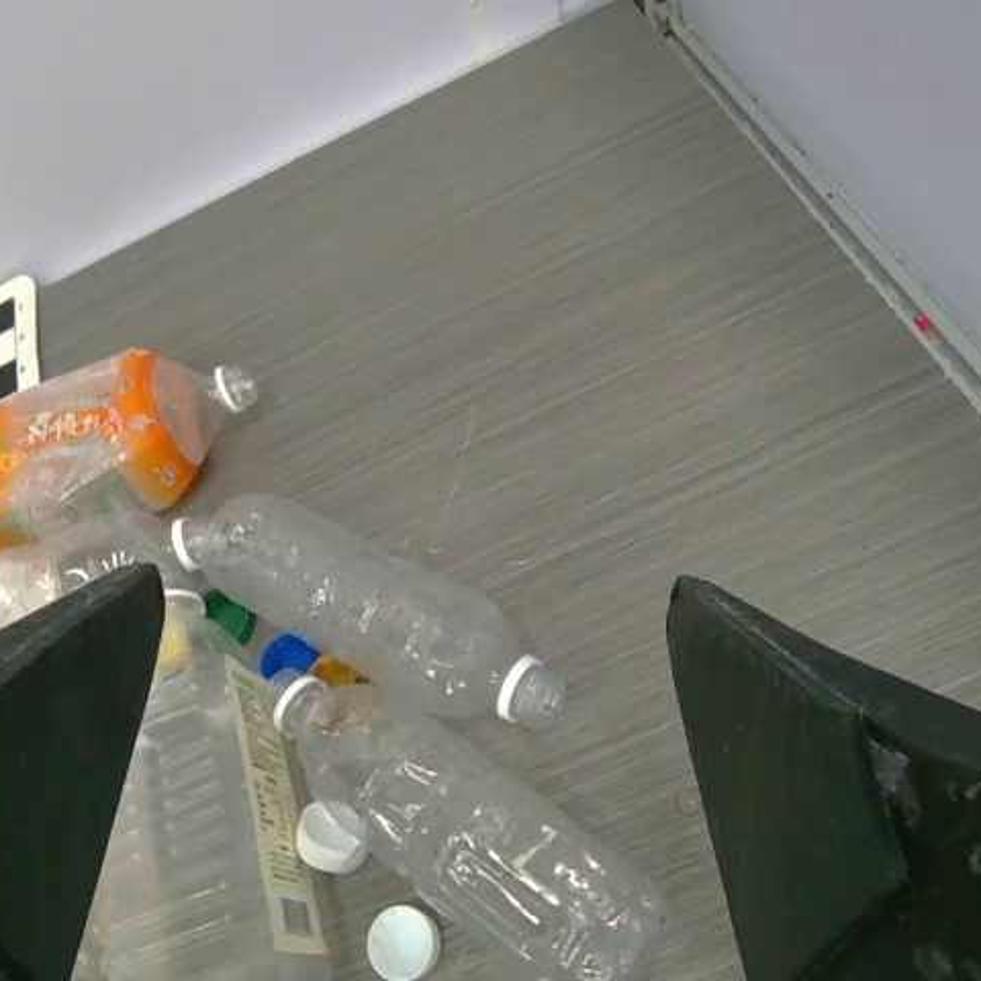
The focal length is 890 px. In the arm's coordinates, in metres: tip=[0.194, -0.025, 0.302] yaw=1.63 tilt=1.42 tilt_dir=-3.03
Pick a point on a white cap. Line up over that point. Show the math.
White cap: pixel (405, 930)
Where the gripper would land: (644, 848)
Error right in the image: about -0.108 m
Error up in the image: about -0.033 m
Image right, in the arm's axes = (cos(yaw), sin(yaw)) = (cos(1.63), sin(1.63)) = (-0.059, 0.998)
Image up, in the arm's axes = (-sin(yaw), cos(yaw)) = (-0.998, -0.059)
Move = error right * image right + error up * image up = -0.108 * (-0.059, 0.998) + (-0.033) * (-0.998, -0.059) = (0.039, -0.106) m
Target = tip + move = (0.194, -0.025) + (0.039, -0.106) = (0.233, -0.131) m
Distance to move = sqrt(0.039^2 + (-0.106)^2) = 0.113 m
Lined up already (within 0.02 m)? 0.113 >= 0.02, so no
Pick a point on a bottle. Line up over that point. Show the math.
Bottle: pixel (411, 628)
Where the gripper would land: (644, 848)
Error right in the image: about -0.092 m
Error up in the image: about 0.096 m
Image right, in the arm's axes = (cos(yaw), sin(yaw)) = (cos(1.63), sin(1.63)) = (-0.059, 0.998)
Image up, in the arm's axes = (-sin(yaw), cos(yaw)) = (-0.998, -0.059)
Move = error right * image right + error up * image up = -0.092 * (-0.059, 0.998) + 0.096 * (-0.998, -0.059) = (-0.090, -0.097) m
Target = tip + move = (0.194, -0.025) + (-0.090, -0.097) = (0.104, -0.122) m
Distance to move = sqrt((-0.090)^2 + (-0.097)^2) = 0.132 m
Lined up already (within 0.02 m)? 0.132 >= 0.02, so no
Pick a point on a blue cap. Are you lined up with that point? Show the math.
Blue cap: pixel (291, 655)
Where the gripper would land: (644, 848)
Error right in the image: about -0.179 m
Error up in the image: about 0.107 m
Image right, in the arm's axes = (cos(yaw), sin(yaw)) = (cos(1.63), sin(1.63)) = (-0.059, 0.998)
Image up, in the arm's axes = (-sin(yaw), cos(yaw)) = (-0.998, -0.059)
Move = error right * image right + error up * image up = -0.179 * (-0.059, 0.998) + 0.107 * (-0.998, -0.059) = (-0.096, -0.185) m
Target = tip + move = (0.194, -0.025) + (-0.096, -0.185) = (0.098, -0.210) m
Distance to move = sqrt((-0.096)^2 + (-0.185)^2) = 0.208 m
Lined up (within 0.02 m)? 0.208 >= 0.02, so no
